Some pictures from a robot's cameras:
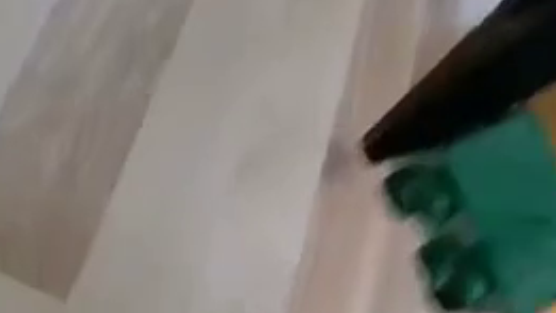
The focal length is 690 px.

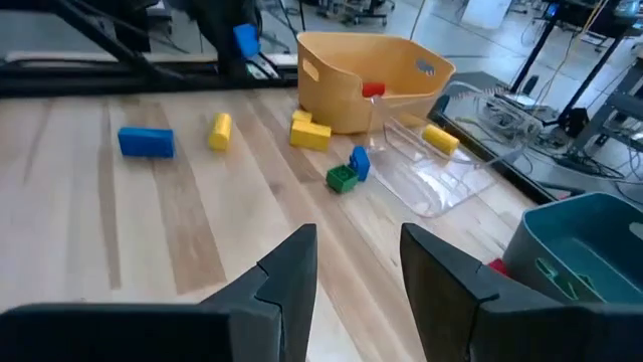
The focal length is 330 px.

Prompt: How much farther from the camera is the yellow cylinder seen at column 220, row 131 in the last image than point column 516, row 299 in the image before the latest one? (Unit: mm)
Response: 339 millimeters

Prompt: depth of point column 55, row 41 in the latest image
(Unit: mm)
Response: 698 millimeters

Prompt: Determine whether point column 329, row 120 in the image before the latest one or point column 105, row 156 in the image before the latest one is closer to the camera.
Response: point column 105, row 156 in the image before the latest one

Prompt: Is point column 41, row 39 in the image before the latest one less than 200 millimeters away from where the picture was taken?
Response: nope

